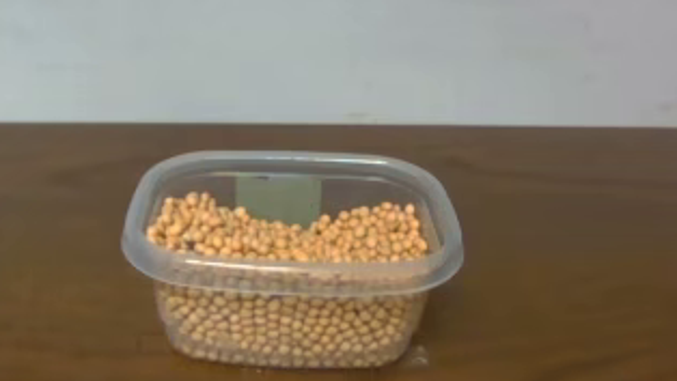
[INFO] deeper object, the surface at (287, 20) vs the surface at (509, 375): the surface at (287, 20)
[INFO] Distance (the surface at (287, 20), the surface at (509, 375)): 34.1 centimeters
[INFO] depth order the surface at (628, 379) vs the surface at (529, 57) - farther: the surface at (529, 57)
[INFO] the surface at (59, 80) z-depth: 57.2 centimeters
